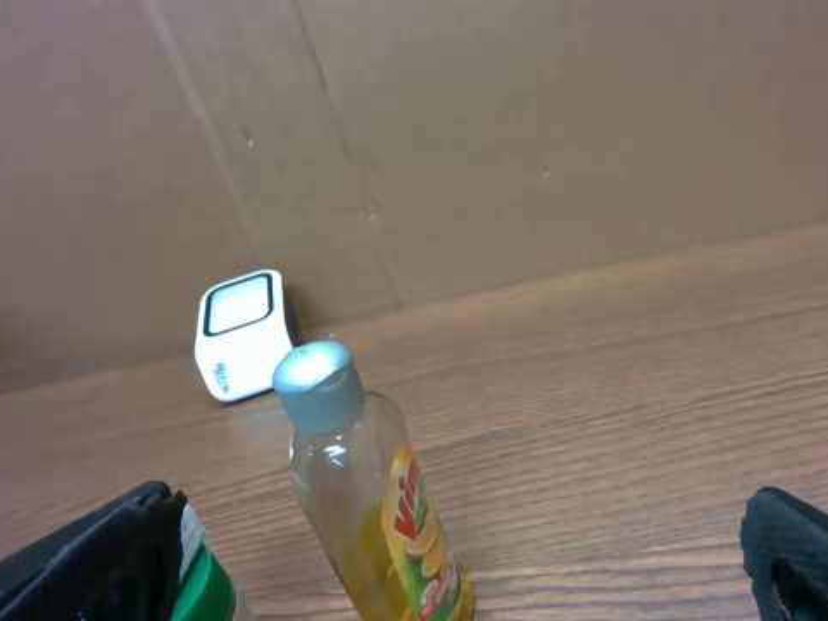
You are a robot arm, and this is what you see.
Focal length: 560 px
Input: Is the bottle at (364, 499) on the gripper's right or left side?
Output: The bottle at (364, 499)? left.
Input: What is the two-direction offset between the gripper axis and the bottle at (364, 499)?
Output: Move the gripper 1.8 in left and 3.5 in down.
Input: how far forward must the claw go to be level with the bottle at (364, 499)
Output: Still 3.8 in.
